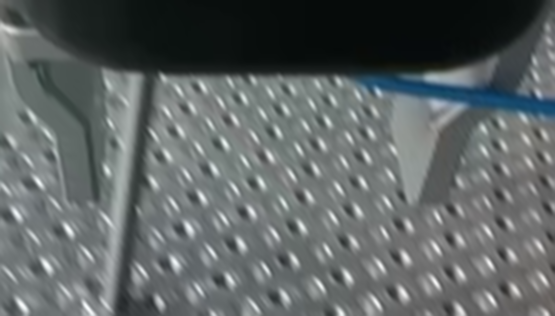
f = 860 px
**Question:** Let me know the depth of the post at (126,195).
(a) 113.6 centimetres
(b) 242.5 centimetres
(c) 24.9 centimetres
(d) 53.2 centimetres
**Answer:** (c)

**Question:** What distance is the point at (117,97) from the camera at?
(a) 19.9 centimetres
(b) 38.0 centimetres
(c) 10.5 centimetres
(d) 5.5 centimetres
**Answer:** (b)

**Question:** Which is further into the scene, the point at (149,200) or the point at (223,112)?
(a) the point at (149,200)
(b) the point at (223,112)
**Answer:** (b)

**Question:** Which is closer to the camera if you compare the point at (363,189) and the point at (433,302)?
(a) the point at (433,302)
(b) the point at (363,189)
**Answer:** (a)

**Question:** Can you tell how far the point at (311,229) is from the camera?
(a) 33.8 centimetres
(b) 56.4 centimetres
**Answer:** (a)

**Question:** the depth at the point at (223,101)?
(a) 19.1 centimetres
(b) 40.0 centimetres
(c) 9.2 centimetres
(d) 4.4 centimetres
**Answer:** (b)

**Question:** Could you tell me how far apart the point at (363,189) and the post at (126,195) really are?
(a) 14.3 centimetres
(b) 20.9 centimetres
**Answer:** (a)

